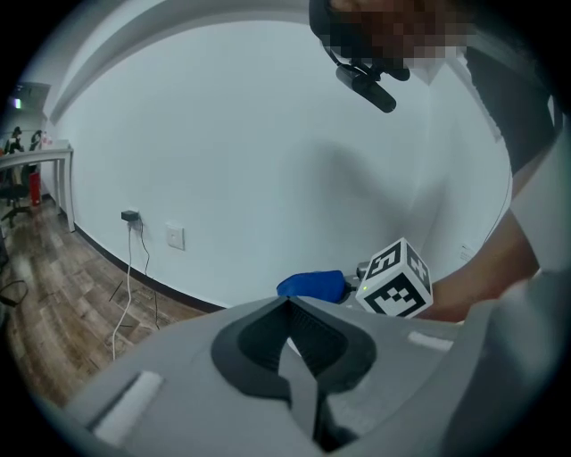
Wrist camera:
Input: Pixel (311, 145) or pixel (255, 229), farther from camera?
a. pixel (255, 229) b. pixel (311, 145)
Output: a
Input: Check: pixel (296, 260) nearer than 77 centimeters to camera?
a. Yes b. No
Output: a
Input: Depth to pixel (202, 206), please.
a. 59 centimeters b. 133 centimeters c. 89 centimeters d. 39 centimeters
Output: d
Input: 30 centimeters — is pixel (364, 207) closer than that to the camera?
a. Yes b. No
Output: b
